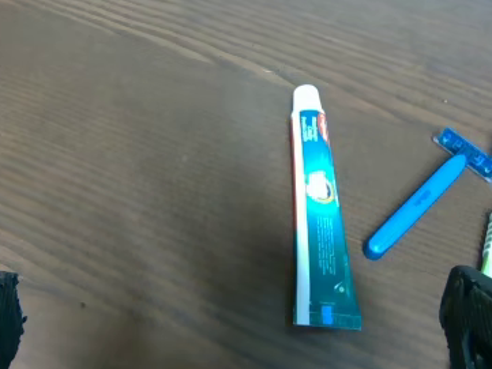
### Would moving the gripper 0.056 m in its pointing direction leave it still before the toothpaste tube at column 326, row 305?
yes

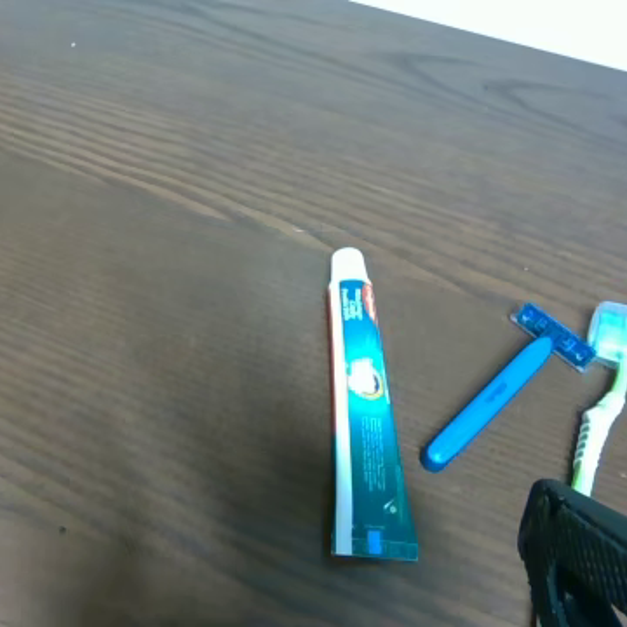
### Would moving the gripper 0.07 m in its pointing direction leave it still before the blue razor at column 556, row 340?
yes

